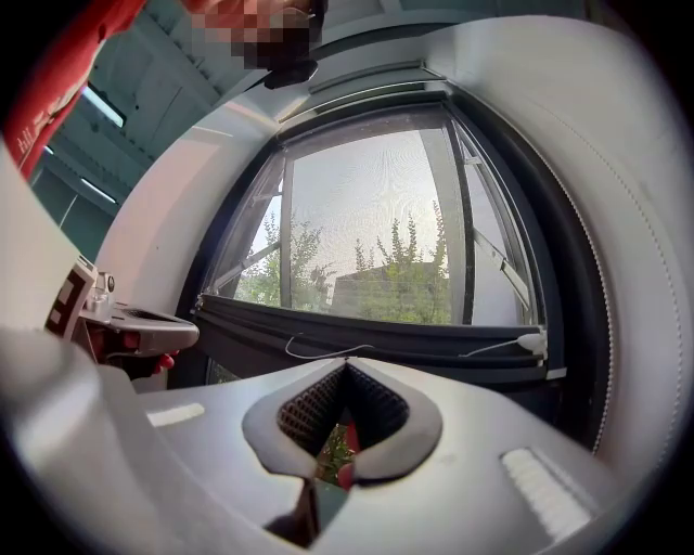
- What distance separates the spot at pixel (x=359, y=216) from the camera?
- 55.7 cm.
- Distance of the spot at pixel (x=296, y=326) from the lens?
- 21.4 cm.
- Give me the range from the camera to the spot at pixel (x=202, y=243).
- 37.6 cm.
- How far is the spot at pixel (x=423, y=319) from where the picture was taken?
- 48.8 cm.
- I'm checking: the spot at pixel (x=387, y=254) further than 30 cm from the camera? Return a boolean.
- True
- How much distance separates the camera from the spot at pixel (x=387, y=181)?
- 51.7 cm.
- How far away does the spot at pixel (x=385, y=246) sit from the point where this was shot?
- 52.9 cm.
